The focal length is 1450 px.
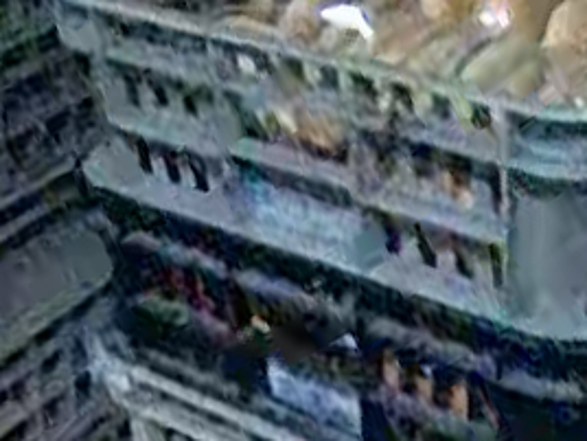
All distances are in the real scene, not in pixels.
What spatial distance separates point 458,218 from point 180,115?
0.216 metres

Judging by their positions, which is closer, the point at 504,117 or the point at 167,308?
the point at 504,117

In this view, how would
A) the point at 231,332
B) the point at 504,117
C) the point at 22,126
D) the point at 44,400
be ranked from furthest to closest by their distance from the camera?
the point at 44,400, the point at 22,126, the point at 231,332, the point at 504,117

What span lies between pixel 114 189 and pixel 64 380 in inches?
13.98

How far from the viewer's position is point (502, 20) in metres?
1.043

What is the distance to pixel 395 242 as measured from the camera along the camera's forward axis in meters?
0.815

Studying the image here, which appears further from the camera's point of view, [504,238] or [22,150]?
[22,150]

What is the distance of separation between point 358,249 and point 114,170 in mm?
230

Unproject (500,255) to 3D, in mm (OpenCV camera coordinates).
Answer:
(111, 19, 774)

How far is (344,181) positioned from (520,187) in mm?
131

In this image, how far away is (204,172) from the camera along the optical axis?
2.999 ft

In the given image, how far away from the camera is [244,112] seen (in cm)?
90.0

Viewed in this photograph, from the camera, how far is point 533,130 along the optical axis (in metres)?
0.709

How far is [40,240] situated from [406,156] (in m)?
0.481

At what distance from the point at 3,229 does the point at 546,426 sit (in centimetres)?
57.3

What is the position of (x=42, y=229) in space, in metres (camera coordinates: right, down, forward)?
(-0.203, 0.007, 1.194)

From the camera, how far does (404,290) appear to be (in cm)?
82.5

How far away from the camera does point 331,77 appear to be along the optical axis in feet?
2.638

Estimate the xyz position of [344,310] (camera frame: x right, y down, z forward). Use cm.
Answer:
(3.1, 5.4, 86.8)

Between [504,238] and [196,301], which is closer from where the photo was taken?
[504,238]

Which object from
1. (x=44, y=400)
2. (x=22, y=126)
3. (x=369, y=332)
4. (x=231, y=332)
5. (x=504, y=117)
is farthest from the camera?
(x=44, y=400)

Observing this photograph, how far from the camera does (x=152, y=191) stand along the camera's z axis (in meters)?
0.963

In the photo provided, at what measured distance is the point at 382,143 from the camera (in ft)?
2.590
